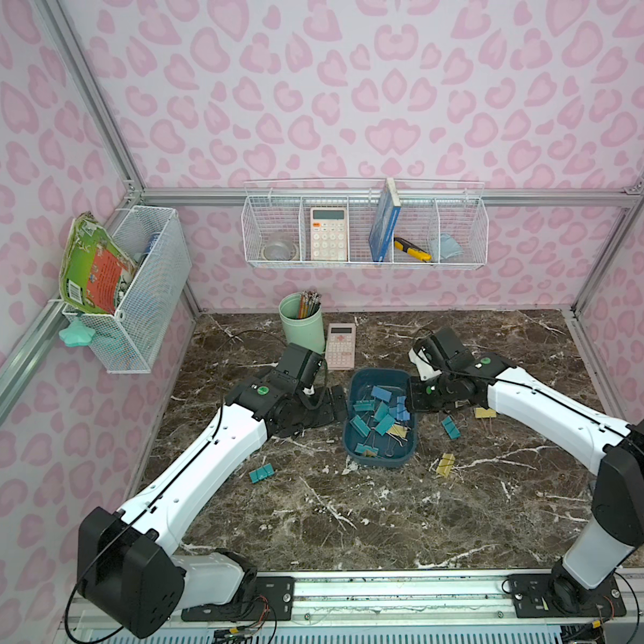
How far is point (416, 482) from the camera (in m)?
0.895
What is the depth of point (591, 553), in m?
0.585
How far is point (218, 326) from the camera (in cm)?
120.4
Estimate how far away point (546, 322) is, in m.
1.203
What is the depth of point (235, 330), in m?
1.189
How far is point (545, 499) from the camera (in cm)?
86.6
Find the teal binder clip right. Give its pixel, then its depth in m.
(453, 431), 0.959 m
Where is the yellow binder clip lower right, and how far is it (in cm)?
(447, 459), 91.4 cm
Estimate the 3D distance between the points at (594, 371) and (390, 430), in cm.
60.8
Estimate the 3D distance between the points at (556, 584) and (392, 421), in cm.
43.8
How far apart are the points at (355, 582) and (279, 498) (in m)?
0.231
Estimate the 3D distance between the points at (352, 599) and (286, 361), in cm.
48.8
